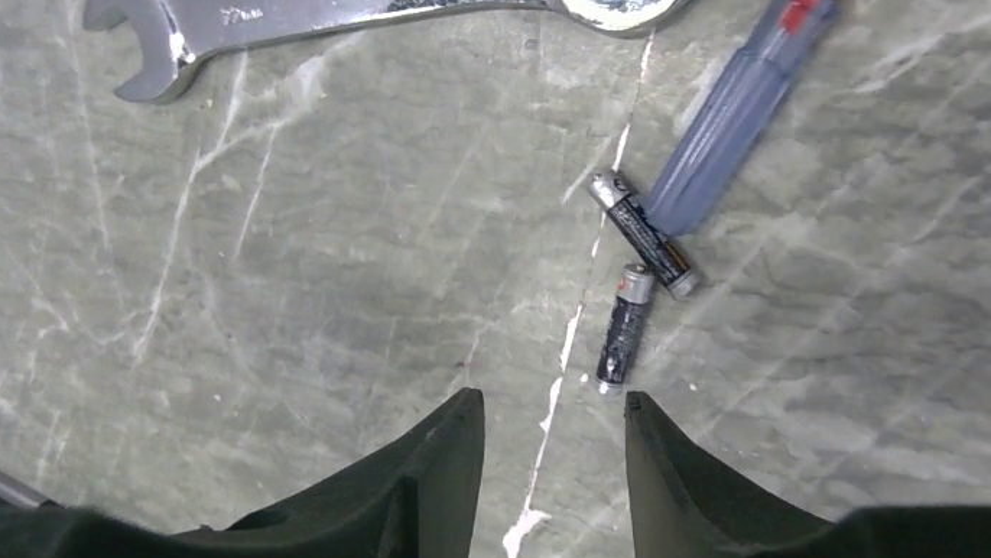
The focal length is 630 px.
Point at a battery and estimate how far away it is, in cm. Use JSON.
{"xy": [611, 192], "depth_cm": 18.1}
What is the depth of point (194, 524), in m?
0.311
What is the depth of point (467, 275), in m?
0.216
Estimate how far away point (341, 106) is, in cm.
21.2
